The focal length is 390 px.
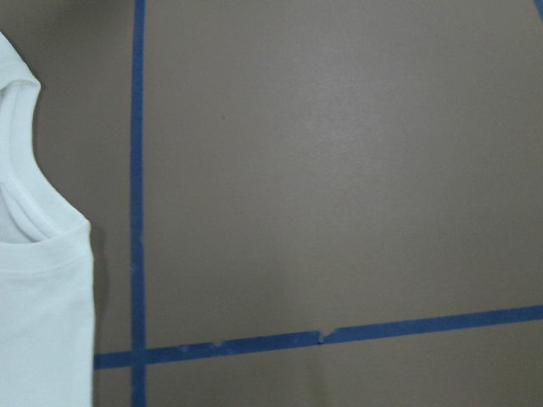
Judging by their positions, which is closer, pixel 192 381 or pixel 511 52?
pixel 192 381

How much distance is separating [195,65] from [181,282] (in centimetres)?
19.6

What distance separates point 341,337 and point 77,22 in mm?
366

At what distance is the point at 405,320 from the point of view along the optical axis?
0.904 ft

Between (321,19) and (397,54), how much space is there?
0.081 metres

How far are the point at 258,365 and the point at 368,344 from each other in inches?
3.01

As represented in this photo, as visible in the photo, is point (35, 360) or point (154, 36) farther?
point (154, 36)

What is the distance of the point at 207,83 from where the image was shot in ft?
1.144

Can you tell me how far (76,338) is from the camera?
26.7cm

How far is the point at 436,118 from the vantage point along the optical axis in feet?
1.119

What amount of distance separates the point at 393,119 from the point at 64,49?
304 millimetres

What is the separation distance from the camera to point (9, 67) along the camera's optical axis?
1.135 feet

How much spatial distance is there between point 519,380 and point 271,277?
183 mm

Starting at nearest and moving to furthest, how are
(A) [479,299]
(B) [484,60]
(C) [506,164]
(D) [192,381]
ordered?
(D) [192,381] < (A) [479,299] < (C) [506,164] < (B) [484,60]

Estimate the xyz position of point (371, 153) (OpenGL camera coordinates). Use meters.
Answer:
(0.082, 0.040, -0.325)

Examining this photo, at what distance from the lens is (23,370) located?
25.8cm

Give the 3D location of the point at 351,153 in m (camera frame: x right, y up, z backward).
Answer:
(0.065, 0.040, -0.324)

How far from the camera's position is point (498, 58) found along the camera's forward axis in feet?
1.203

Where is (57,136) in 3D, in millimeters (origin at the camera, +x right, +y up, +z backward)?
(-180, 55, -327)

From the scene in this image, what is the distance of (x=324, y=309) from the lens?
27.7 centimetres

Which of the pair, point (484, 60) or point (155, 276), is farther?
point (484, 60)

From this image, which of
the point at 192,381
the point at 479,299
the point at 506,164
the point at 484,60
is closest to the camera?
the point at 192,381

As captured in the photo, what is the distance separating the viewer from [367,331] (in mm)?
273
